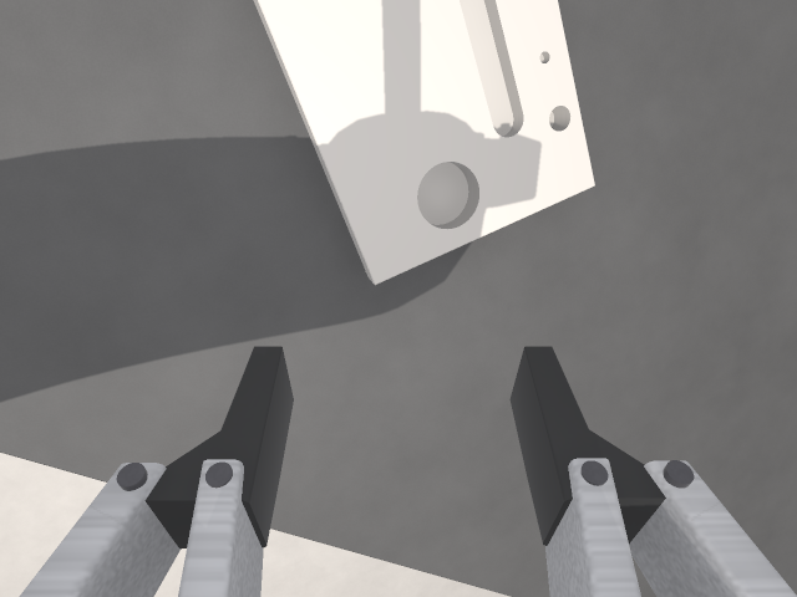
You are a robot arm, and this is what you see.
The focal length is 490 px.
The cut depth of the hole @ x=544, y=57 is 0.5 cm.
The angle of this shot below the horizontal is 67°.
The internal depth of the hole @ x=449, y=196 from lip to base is 1.5 cm.
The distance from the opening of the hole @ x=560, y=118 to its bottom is 1.5 cm.
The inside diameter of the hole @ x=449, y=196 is 3.4 cm.
